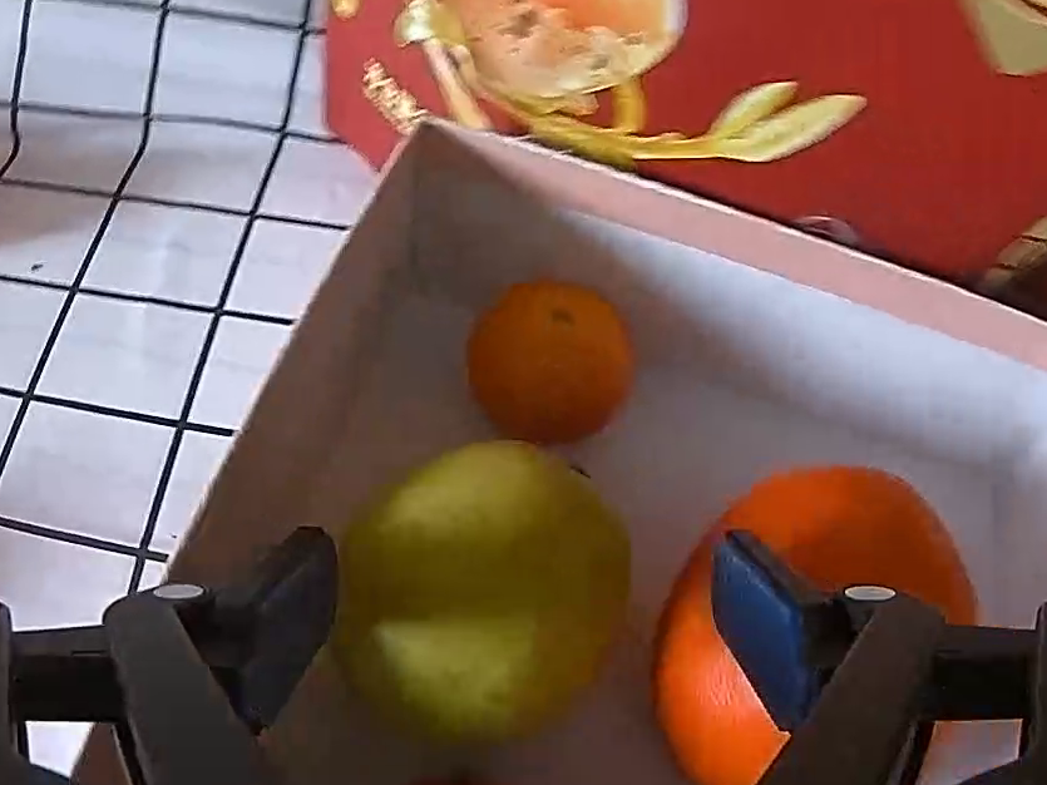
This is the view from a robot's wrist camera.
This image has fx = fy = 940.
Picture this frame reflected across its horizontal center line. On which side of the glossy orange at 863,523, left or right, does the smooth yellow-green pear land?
left

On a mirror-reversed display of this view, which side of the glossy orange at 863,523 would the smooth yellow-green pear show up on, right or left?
right

